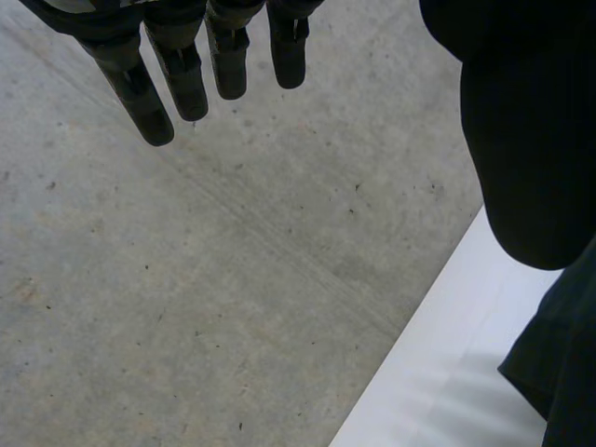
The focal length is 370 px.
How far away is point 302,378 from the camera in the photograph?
461 millimetres

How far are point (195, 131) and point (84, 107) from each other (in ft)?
0.523

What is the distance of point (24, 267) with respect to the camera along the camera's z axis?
45.4cm

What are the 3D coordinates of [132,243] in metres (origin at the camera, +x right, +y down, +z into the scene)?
(-0.218, 0.022, 0.478)

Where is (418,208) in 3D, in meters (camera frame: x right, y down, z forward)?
(0.177, -0.027, 0.540)

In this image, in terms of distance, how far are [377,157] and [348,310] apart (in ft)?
0.761

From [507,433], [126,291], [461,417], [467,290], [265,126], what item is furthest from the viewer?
[265,126]

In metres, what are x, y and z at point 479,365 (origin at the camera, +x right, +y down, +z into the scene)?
(0.141, 0.109, 0.284)

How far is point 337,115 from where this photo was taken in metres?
0.564

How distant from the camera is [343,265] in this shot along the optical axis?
1.656ft

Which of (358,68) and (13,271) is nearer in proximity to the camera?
(13,271)

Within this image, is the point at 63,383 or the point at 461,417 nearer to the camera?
the point at 461,417

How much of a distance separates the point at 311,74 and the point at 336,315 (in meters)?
0.372

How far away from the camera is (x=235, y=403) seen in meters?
0.444

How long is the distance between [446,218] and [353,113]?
21.4cm

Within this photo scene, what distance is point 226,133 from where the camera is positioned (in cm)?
53.4

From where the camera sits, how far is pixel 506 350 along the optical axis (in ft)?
0.876

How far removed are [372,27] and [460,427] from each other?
60.0 cm

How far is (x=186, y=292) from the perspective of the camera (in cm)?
47.1

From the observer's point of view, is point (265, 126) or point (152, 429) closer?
point (152, 429)

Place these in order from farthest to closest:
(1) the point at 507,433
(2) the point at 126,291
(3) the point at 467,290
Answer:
(2) the point at 126,291 > (3) the point at 467,290 > (1) the point at 507,433

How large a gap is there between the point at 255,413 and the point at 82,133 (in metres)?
0.442

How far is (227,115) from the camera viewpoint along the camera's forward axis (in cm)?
54.2
